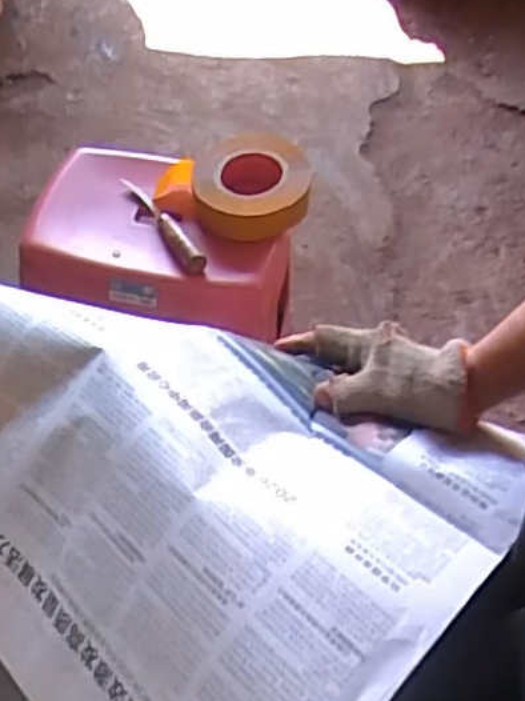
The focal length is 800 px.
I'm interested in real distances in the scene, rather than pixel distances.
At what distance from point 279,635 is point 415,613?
2.83 inches

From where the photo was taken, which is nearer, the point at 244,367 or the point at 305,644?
the point at 305,644

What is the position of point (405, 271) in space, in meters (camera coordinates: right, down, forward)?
(0.240, -0.134, 1.346)

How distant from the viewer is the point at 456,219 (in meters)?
1.460

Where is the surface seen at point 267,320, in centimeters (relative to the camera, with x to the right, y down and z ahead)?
(0.5, -3.5, 91.5)

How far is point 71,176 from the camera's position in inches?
38.25

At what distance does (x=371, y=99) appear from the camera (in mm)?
1747

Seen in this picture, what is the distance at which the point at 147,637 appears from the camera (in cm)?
43.1

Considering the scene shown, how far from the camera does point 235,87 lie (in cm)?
171.9

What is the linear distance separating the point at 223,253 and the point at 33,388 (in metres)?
0.426

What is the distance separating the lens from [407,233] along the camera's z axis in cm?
142.8

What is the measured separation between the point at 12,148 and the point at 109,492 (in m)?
1.172

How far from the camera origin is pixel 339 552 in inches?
17.50

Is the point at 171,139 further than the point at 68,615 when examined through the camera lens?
Yes

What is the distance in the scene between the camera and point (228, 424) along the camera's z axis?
50.2cm

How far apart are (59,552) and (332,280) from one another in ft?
2.953

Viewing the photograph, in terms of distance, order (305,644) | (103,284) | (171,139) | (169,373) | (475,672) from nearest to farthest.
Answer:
(305,644) < (475,672) < (169,373) < (103,284) < (171,139)

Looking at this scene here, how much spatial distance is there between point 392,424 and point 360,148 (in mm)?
1144

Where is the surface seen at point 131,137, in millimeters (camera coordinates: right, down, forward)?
(-267, -432, 1582)

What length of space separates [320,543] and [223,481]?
0.065m

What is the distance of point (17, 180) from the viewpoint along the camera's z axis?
1395mm

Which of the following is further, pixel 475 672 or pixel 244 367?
pixel 244 367

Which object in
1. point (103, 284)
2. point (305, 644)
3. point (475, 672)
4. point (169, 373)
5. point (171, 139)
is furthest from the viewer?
point (171, 139)
